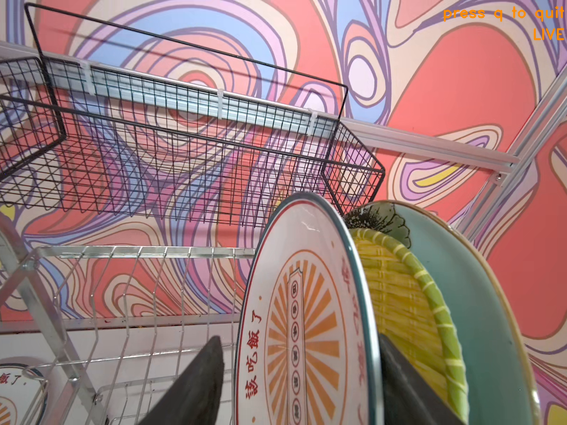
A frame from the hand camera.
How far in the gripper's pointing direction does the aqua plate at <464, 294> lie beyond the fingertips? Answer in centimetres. roughly 3.2 cm
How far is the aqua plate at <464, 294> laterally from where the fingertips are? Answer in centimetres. right by 9.3 cm
